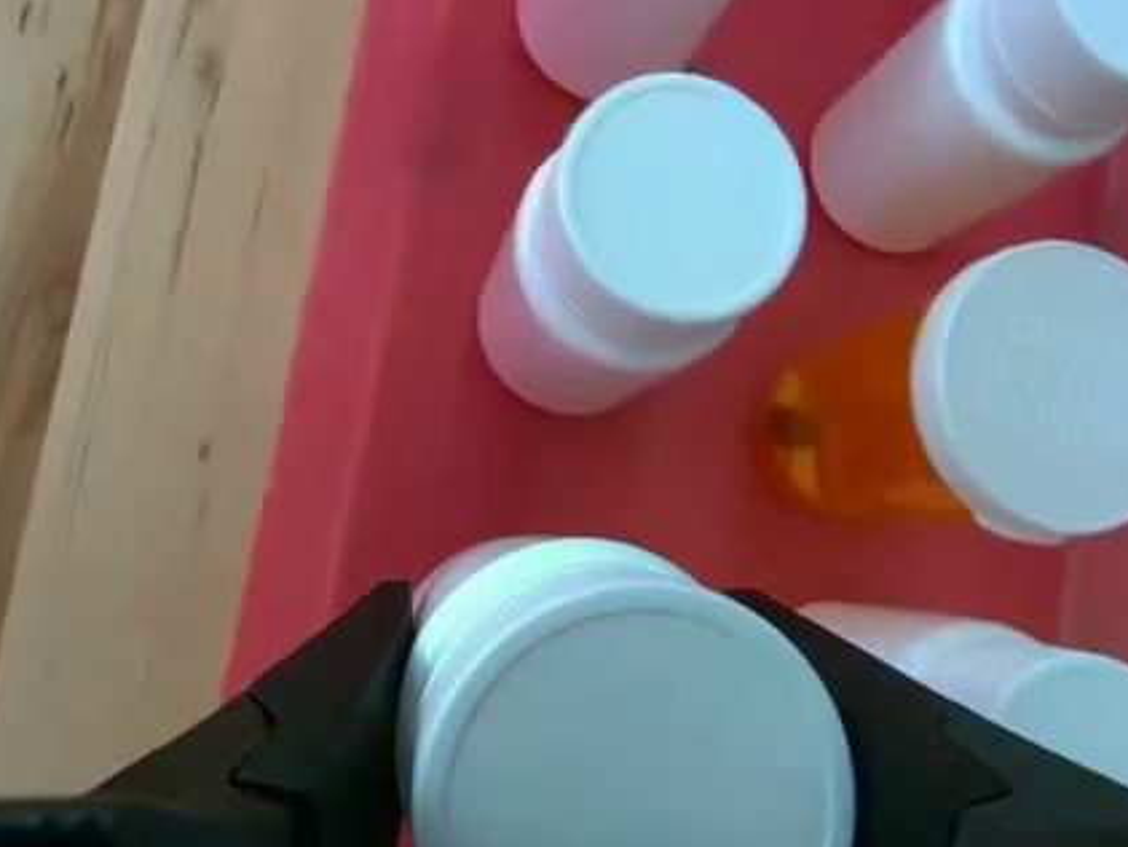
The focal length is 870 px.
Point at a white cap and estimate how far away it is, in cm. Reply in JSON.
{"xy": [1054, 360], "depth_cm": 13.0}
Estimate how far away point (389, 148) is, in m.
0.186
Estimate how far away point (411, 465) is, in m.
0.181
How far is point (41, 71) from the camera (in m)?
0.175
